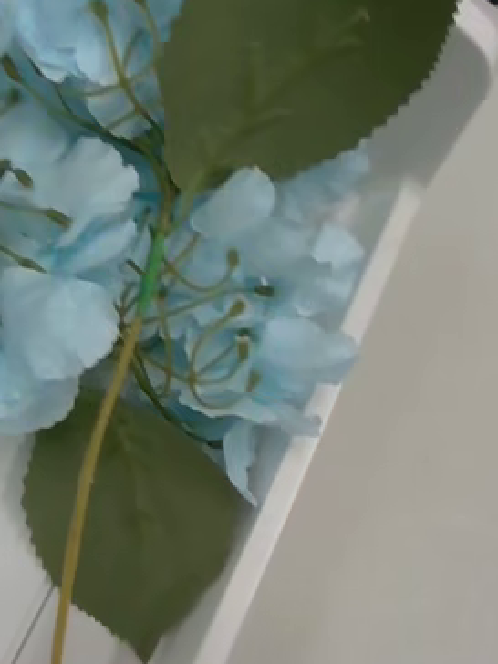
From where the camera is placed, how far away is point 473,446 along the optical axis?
0.392 meters

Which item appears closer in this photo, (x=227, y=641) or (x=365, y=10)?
(x=365, y=10)

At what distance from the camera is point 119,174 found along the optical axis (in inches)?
9.59

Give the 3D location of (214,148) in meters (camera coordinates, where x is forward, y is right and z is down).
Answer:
(0.242, -0.012, -0.062)

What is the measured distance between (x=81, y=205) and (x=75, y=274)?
26 mm

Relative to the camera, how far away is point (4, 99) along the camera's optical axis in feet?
0.840

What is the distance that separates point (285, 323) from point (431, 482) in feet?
0.538

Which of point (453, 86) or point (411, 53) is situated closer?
point (411, 53)

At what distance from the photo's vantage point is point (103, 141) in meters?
0.258

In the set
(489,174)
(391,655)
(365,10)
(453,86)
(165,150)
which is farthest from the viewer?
(489,174)

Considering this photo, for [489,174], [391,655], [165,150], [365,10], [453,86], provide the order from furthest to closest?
[489,174] > [391,655] > [453,86] > [165,150] > [365,10]

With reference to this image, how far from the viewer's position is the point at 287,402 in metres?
0.277

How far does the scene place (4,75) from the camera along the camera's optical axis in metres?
0.251

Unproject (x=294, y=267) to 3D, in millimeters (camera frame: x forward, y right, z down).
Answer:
(271, 17, -25)

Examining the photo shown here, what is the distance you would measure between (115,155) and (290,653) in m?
0.236

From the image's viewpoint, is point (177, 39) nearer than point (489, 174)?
Yes

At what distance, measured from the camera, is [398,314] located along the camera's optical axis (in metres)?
0.384

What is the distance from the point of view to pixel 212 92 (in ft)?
0.765

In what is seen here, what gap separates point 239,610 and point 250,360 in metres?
0.100

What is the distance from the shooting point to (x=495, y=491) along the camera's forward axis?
1.293 feet

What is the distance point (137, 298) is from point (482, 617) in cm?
26.0

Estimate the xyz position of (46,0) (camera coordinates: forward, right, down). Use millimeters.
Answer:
(225, -64, -105)

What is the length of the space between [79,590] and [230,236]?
0.150 m
